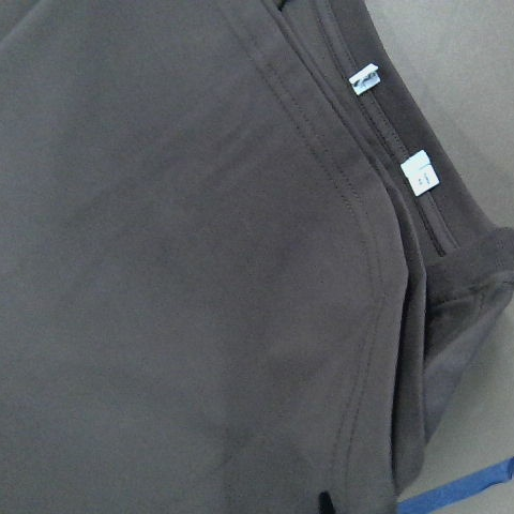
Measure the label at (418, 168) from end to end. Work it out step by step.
Actual size: about 1.7 cm
Edge pixels: (412, 156), (428, 189)
Size in pixels = sqrt((428 - 412)^2 + (189 - 156)^2) = 37 px
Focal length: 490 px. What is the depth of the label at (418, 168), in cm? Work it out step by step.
Distance = focal length * actual size / size in pixels = 490 * 1.7 / 37 = 22.5 cm
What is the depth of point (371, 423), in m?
0.211
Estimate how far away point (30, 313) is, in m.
0.287
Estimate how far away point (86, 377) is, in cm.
28.1
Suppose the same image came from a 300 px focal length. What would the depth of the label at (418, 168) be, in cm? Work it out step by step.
Distance = focal length * actual size / size in pixels = 300 * 1.7 / 37 = 13.8 cm
